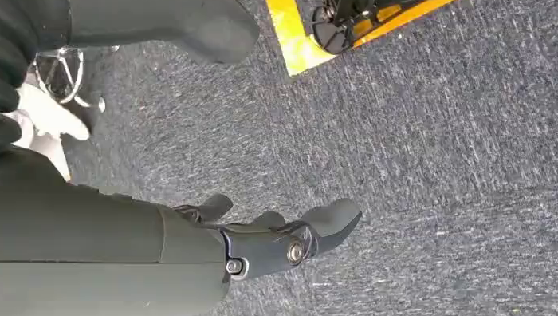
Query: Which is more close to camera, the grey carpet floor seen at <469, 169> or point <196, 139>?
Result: The grey carpet floor seen at <469, 169>, it seems.
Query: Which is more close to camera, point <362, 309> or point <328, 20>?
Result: Point <328, 20>, it seems.
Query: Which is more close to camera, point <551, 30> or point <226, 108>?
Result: Point <551, 30>, it seems.
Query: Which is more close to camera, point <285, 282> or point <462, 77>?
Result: Point <462, 77>, it seems.
